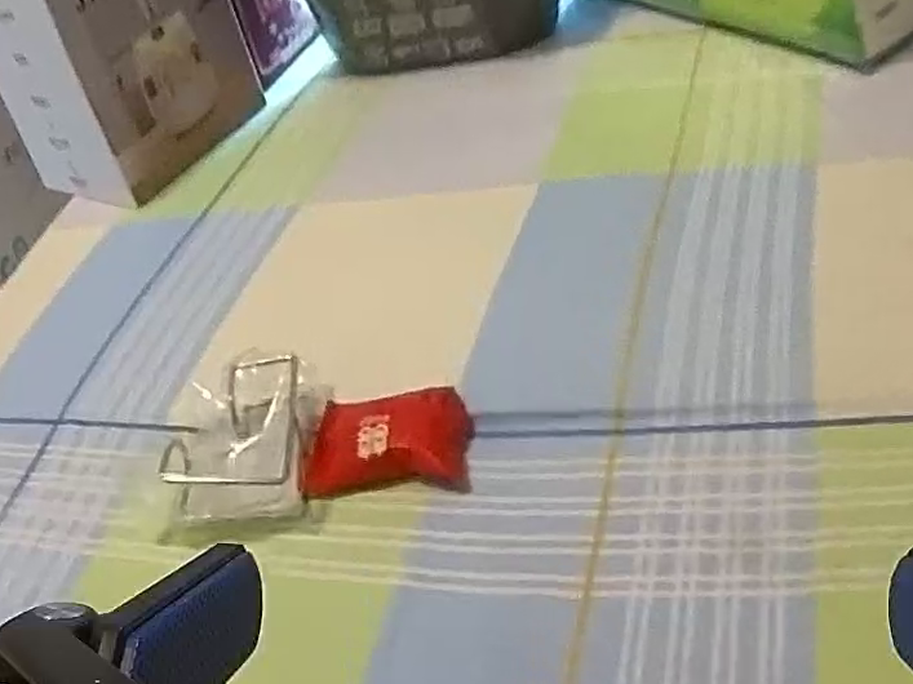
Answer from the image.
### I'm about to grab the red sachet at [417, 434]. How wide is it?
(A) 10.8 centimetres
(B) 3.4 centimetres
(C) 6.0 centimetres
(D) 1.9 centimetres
(B)

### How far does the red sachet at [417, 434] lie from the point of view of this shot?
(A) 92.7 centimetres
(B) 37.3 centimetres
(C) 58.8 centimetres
(B)

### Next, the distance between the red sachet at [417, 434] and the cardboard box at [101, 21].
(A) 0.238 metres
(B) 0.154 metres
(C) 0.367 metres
(C)

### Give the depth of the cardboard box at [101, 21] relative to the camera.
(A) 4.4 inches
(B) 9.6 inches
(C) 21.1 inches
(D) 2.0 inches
(C)

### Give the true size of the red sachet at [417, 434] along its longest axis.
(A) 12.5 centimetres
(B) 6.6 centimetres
(B)

